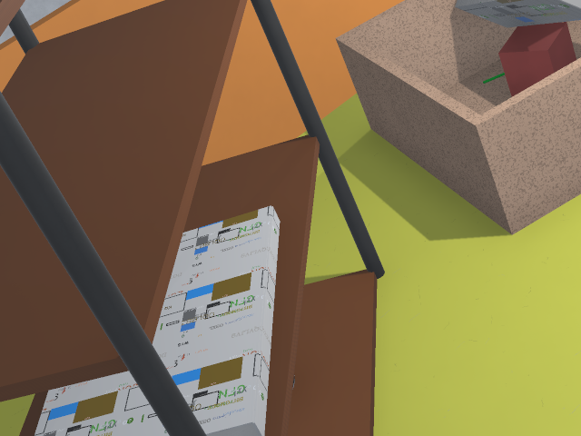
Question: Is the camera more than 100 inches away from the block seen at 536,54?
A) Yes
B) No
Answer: B

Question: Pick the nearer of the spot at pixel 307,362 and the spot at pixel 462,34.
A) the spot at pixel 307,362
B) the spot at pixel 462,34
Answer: A

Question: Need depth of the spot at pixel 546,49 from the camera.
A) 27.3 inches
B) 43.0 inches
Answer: B

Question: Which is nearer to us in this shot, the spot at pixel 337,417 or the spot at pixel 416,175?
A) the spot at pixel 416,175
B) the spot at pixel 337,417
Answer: B

